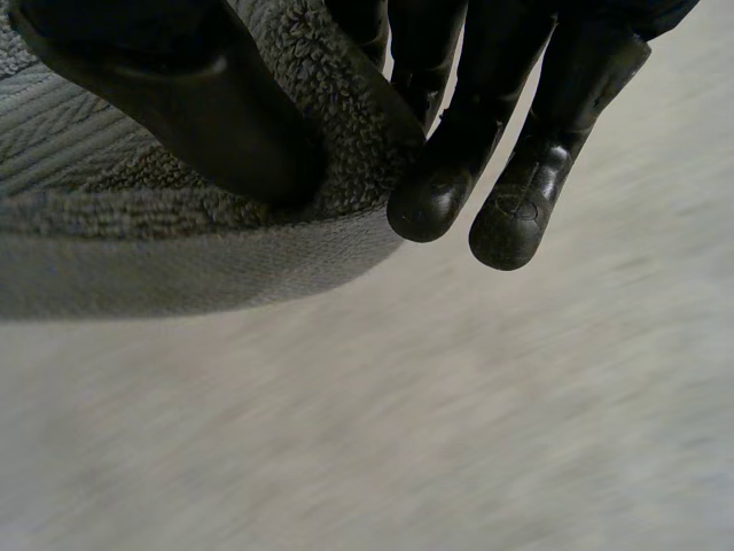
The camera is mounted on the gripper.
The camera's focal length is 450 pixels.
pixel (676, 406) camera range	21.3 inches
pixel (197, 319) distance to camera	19.4 inches
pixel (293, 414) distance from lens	19.7 inches
